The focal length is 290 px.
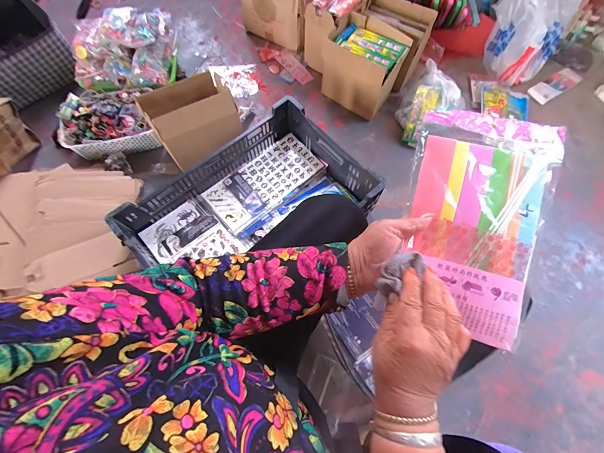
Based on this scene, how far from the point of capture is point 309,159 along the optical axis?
928 mm

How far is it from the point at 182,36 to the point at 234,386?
135.7cm

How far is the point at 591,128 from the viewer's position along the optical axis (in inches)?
41.49

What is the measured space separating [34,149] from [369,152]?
1167mm

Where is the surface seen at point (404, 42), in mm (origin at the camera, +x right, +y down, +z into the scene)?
(320, -577, 915)

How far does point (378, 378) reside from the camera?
0.950 feet

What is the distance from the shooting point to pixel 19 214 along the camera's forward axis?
80.7cm

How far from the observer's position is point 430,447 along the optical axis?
0.878ft

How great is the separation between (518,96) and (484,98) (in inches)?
7.17

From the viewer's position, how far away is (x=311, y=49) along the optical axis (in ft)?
3.611

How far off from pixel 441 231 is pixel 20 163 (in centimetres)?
124.2

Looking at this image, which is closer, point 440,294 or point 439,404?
point 440,294

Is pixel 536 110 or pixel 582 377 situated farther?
pixel 536 110

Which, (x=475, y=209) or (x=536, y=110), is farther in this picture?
(x=536, y=110)

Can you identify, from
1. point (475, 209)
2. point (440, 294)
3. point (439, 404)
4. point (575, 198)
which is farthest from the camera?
point (575, 198)

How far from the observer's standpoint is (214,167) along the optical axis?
850mm

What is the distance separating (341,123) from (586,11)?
3.401 ft

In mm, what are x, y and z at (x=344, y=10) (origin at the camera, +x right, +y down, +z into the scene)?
(134, -684, 926)

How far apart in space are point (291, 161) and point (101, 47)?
2.281 feet

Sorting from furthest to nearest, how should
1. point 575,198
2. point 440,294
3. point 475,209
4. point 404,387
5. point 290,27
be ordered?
point 290,27
point 575,198
point 475,209
point 440,294
point 404,387

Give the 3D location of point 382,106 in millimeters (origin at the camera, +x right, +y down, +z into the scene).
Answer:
(304, -454, 1104)

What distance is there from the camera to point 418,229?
0.341m

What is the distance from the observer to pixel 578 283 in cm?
86.0
